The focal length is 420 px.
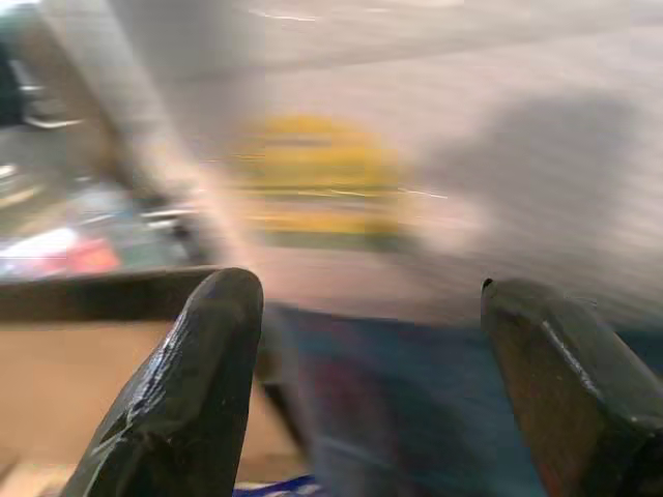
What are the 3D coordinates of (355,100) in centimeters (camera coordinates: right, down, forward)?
(0.8, -5.7, 16.5)

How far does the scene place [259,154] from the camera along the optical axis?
0.638 ft

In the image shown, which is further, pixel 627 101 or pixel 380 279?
pixel 380 279

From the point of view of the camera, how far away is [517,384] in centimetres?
8.2

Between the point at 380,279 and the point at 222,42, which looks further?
the point at 380,279

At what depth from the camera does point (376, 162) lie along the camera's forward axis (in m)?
0.182

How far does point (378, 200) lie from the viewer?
196 mm

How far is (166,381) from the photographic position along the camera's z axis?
0.197ft

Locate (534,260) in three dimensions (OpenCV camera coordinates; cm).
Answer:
(9.5, 0.7, 20.2)

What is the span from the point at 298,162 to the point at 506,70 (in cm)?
9.1

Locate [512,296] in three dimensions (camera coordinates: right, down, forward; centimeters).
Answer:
(3.5, 1.0, 8.4)

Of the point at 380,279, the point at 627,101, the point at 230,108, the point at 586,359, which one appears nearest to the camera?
the point at 586,359

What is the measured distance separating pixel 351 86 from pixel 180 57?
0.071 metres

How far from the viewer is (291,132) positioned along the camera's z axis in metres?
0.182

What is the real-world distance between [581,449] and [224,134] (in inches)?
6.91

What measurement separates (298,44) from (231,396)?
13.1 cm

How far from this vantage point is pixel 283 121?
0.179 m

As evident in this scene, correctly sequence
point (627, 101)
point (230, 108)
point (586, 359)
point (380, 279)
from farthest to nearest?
point (380, 279), point (230, 108), point (627, 101), point (586, 359)

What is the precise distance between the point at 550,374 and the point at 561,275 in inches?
6.20

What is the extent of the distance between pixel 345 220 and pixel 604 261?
0.123 meters

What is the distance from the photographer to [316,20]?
0.485 feet

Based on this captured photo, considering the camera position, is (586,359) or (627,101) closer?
(586,359)

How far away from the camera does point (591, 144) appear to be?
15.7 centimetres
